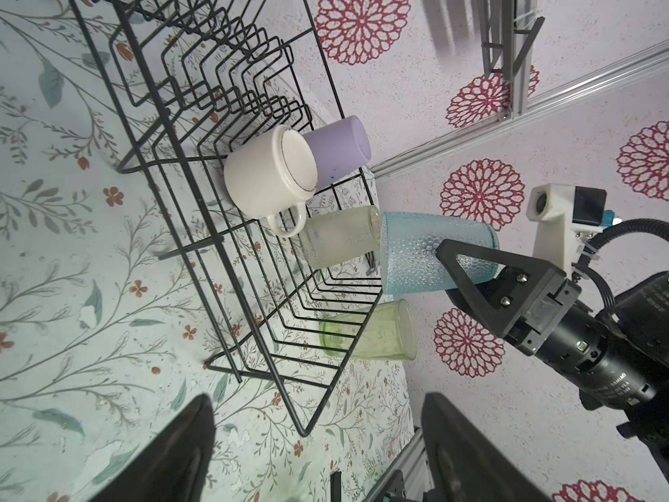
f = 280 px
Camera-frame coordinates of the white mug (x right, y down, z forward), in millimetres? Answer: (-56, -77, 295)
